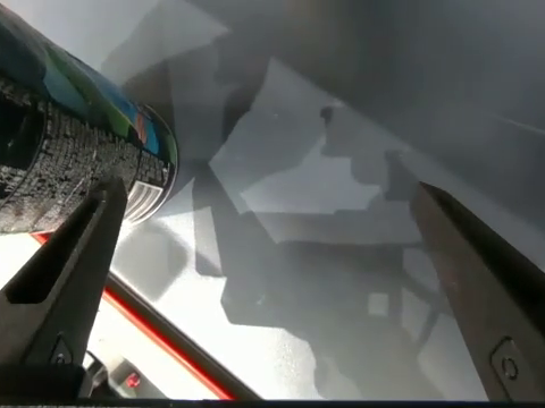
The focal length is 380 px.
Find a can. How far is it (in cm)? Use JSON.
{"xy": [13, 128], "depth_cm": 9.6}
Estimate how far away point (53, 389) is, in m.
0.06
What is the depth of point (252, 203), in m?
0.21
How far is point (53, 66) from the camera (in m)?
0.11
